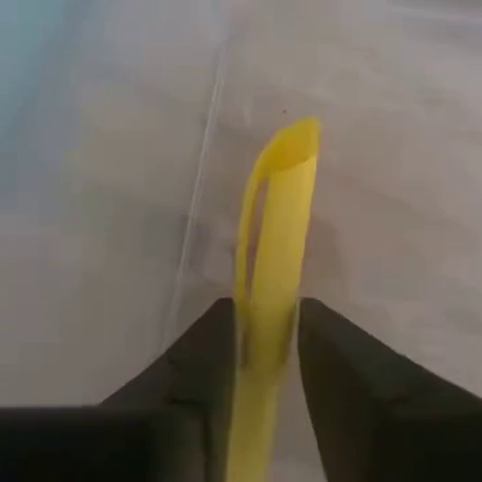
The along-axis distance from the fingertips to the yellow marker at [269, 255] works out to 14 mm.
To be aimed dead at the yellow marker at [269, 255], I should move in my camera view up.
